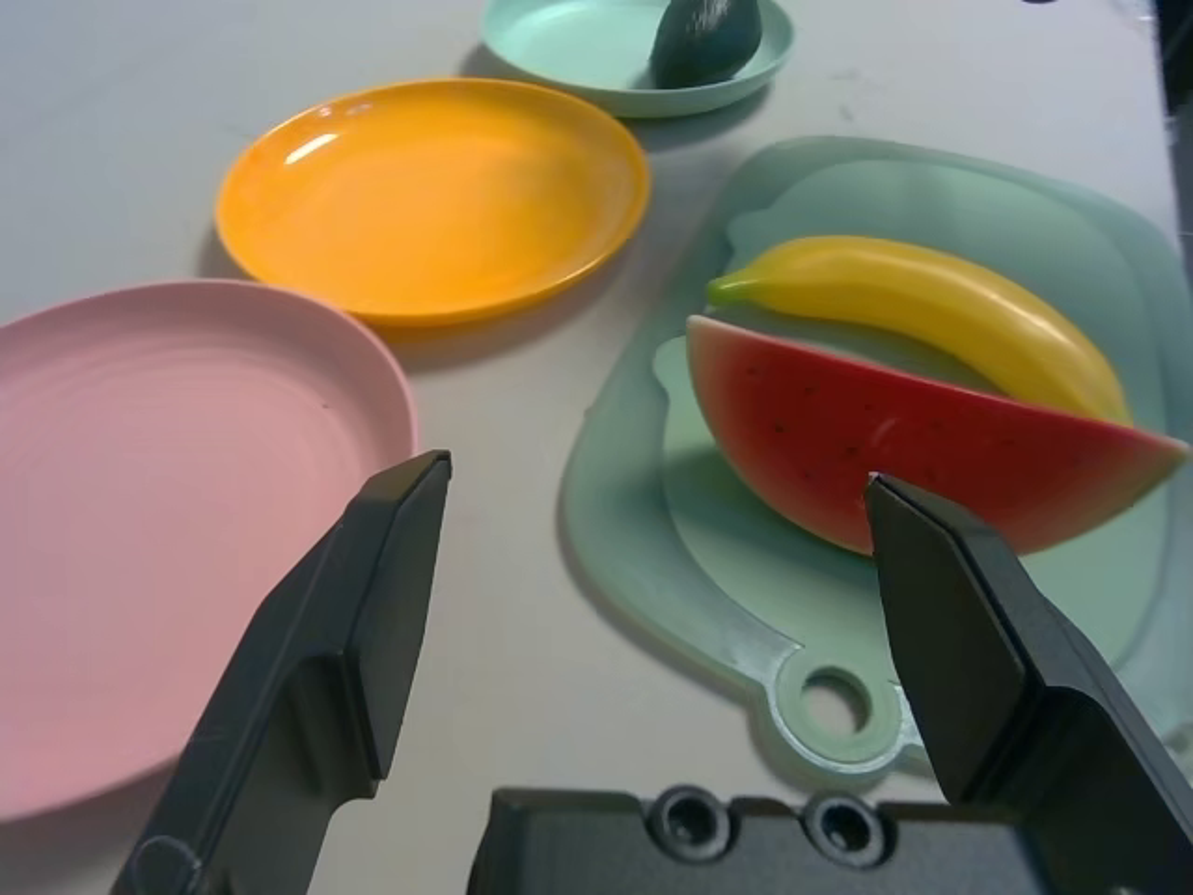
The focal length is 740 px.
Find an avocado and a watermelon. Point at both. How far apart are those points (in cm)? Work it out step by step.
Avocado: at (705, 38), depth: about 42.3 cm
Watermelon: at (806, 420), depth: about 20.9 cm
Difference in the image plane: about 23.0 cm
Depth difference = 42.3 - 20.9 = 21.4 cm
Distance = sqrt(difference in the image plane^2 + depth difference^2) = sqrt(23.0^2 + 21.4^2) = 31.4 cm
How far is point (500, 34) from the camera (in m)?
0.468
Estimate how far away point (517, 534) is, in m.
0.245
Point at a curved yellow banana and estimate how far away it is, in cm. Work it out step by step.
Location: (921, 293)
Edge pixels: (759, 257), (1109, 366)
Span in the image = sqrt((1109 - 759)^2 + (366 - 257)^2) = 367 px
True span: about 13.6 cm
Depth = focal length * true span / span in the image = 740 * 13.6 / 367 = 27.4 cm
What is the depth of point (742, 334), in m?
0.208
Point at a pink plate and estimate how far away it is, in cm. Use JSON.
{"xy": [192, 427], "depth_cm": 27.0}
